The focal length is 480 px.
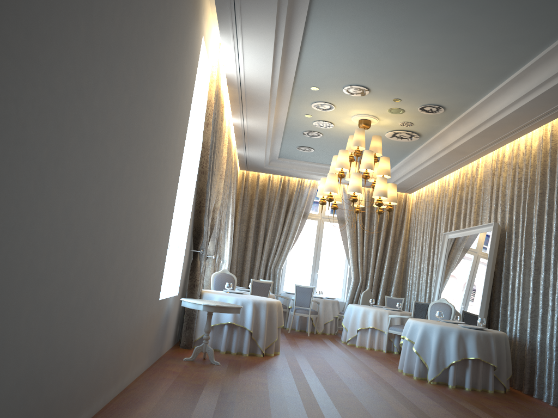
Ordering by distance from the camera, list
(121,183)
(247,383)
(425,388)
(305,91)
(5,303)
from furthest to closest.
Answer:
1. (305,91)
2. (425,388)
3. (247,383)
4. (121,183)
5. (5,303)

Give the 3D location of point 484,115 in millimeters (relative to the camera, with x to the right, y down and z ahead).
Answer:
(3310, -1508, 7795)

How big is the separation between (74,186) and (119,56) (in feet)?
3.17

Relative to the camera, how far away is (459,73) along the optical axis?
6.70m

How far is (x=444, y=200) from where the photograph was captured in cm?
1149

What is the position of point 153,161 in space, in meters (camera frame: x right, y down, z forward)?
(-1.14, -0.43, 4.41)

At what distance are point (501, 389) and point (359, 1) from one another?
18.5ft

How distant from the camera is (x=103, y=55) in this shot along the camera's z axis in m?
2.84

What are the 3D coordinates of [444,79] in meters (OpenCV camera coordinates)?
(2.38, -1.87, 6.94)

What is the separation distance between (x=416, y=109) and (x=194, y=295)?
15.7ft

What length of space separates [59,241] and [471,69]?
5.87 metres

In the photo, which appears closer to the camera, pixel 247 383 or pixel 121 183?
pixel 121 183

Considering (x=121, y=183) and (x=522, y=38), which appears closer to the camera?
(x=121, y=183)

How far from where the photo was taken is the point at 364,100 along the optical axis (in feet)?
26.7

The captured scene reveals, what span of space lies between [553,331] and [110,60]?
656 centimetres

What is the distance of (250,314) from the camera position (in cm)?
724

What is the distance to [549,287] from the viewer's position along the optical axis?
7.05 m

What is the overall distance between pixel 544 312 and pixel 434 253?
471 cm

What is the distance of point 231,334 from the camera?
7245 millimetres

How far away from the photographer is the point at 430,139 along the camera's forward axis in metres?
9.64

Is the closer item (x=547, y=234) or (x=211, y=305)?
(x=211, y=305)

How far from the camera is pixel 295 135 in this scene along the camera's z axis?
10.6 m

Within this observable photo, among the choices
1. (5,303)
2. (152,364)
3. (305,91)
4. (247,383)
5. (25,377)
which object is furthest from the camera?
(305,91)
